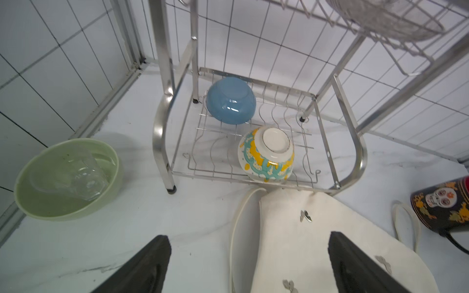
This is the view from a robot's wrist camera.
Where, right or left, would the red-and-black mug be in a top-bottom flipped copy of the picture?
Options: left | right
right
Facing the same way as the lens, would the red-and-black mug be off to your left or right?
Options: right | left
right
